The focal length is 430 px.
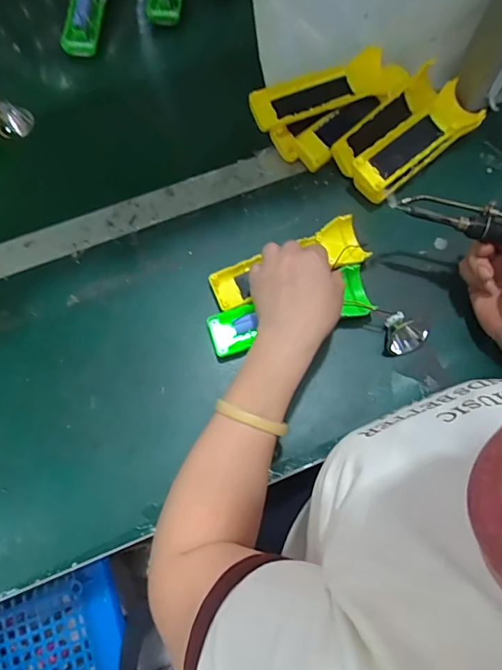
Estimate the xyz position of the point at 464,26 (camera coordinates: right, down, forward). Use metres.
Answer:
(0.244, -0.352, 0.489)

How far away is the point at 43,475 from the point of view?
1.360 feet

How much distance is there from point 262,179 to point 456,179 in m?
0.226

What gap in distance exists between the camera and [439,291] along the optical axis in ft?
1.486

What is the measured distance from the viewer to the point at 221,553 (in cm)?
30.1

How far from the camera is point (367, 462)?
0.259 metres

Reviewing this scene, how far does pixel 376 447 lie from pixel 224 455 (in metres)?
0.115

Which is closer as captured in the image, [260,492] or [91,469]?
[260,492]

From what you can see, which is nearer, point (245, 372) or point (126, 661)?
point (245, 372)

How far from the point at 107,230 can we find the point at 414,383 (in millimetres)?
365

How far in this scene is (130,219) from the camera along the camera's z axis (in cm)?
48.9

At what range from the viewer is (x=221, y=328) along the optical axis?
0.436m

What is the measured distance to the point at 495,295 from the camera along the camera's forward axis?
0.406 m

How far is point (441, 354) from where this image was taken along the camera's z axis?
43.1 cm

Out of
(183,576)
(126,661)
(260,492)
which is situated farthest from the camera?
(126,661)

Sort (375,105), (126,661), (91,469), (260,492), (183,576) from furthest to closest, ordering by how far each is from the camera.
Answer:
1. (126,661)
2. (375,105)
3. (91,469)
4. (260,492)
5. (183,576)

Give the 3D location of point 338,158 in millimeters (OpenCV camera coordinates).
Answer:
(100, -200, 489)

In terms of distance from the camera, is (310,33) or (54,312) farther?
(310,33)

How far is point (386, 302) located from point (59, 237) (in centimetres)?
36.5

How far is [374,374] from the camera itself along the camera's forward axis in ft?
1.413

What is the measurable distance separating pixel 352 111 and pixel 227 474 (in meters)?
0.419

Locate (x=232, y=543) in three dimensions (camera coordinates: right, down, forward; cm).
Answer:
(-1.3, 14.6, 30.7)

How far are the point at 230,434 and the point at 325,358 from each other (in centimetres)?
14.6
